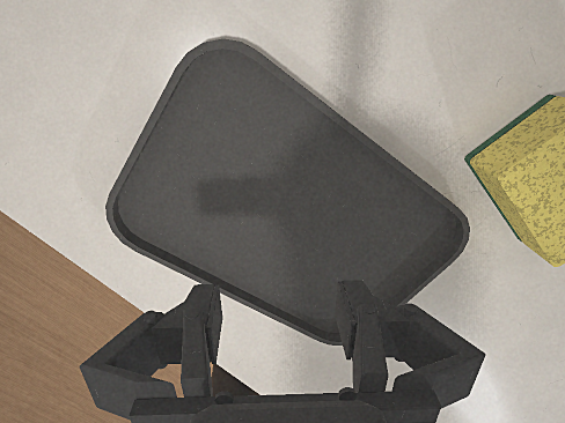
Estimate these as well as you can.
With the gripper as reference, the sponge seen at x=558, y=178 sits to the right.
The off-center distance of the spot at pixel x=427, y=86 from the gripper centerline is 98 millimetres right.
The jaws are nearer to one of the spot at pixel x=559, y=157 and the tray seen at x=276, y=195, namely the tray seen at x=276, y=195.
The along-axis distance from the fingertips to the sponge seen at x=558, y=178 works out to 79 millimetres.
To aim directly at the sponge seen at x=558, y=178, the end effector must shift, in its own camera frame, up.
